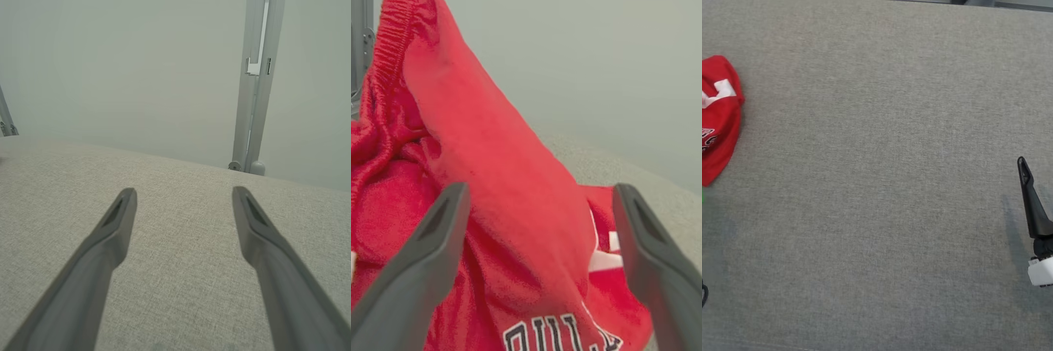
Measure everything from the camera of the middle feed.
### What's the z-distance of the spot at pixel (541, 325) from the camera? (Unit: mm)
133 millimetres

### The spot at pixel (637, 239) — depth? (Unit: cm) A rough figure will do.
9 centimetres

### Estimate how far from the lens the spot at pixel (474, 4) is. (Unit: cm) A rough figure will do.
58 centimetres

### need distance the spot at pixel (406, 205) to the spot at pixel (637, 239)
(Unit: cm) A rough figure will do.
10 centimetres

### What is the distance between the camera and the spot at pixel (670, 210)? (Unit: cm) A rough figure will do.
30 centimetres

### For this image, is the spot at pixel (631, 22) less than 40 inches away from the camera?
yes

